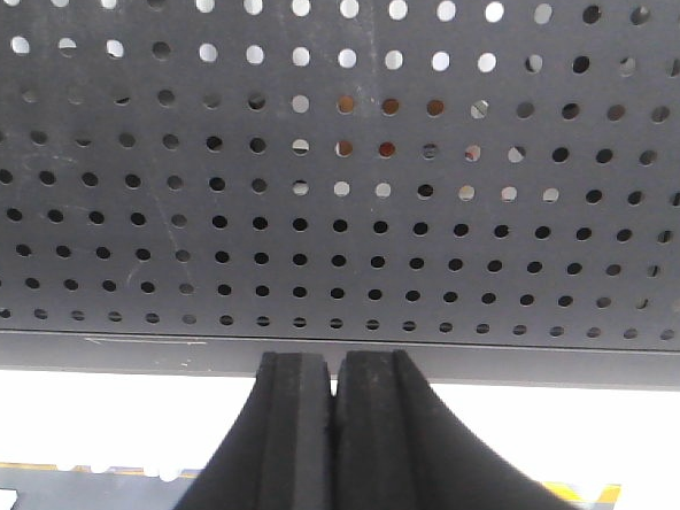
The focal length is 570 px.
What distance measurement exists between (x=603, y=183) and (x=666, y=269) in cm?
5.1

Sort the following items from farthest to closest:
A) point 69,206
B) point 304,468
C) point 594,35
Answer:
point 69,206, point 594,35, point 304,468

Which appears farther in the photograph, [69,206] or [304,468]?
[69,206]

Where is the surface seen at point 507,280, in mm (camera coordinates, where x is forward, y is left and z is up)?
(235, -69, -11)

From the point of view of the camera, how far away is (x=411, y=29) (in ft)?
0.63

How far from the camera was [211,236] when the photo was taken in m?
0.23

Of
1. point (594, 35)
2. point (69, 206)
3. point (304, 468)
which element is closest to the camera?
point (304, 468)

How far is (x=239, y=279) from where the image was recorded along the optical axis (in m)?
0.24

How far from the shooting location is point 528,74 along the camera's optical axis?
0.646 ft

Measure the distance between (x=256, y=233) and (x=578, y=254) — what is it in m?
0.13

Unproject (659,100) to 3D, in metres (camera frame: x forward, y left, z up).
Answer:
(0.202, -0.112, 0.054)

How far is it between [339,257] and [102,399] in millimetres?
125

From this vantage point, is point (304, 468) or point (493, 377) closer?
point (304, 468)

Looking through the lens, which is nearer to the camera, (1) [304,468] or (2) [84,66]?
(1) [304,468]

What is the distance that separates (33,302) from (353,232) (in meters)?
0.14

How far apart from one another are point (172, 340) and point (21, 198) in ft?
0.28

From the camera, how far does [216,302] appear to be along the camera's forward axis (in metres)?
0.24

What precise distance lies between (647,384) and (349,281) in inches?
5.73

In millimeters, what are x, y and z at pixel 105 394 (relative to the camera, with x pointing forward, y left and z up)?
(257, 105, -63)

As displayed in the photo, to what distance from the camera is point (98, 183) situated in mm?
217

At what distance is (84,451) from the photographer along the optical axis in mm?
250

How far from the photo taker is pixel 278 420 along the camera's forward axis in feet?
0.29

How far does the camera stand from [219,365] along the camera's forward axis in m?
0.26
